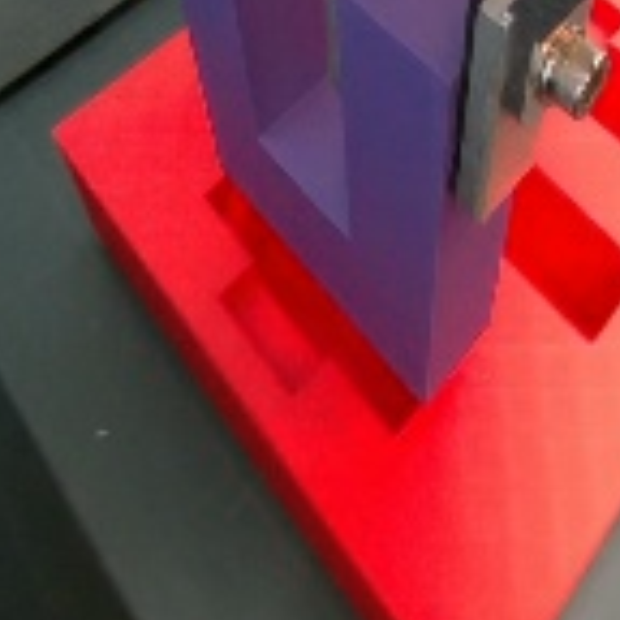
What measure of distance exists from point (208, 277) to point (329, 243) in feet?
0.219

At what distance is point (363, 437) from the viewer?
221mm

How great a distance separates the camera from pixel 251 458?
0.896ft

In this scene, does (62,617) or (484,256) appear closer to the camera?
(484,256)

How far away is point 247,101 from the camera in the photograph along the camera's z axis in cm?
19.7

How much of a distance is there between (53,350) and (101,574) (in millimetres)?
82

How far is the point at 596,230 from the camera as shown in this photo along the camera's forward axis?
0.815ft

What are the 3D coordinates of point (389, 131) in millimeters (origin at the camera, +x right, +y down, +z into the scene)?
(17, -28, 140)

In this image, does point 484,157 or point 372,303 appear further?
point 372,303

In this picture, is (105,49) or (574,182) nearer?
(574,182)

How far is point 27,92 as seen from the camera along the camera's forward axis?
368 millimetres

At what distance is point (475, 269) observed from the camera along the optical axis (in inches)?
6.80

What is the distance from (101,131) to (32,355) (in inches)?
3.16

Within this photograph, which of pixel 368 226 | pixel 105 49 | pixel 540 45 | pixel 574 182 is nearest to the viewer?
pixel 540 45

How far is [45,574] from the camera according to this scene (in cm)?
23.2

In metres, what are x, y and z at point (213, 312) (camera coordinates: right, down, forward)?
(-0.034, 0.000, 0.245)

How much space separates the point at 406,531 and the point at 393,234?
0.080 metres

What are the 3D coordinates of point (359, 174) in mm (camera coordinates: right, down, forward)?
(12, -24, 160)

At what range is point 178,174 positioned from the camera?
0.886ft

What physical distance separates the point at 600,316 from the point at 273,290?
5.46 inches

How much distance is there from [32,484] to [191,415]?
61 mm

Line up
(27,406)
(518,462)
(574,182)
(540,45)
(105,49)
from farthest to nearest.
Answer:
(105,49), (27,406), (574,182), (518,462), (540,45)

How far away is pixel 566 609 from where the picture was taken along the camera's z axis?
246mm
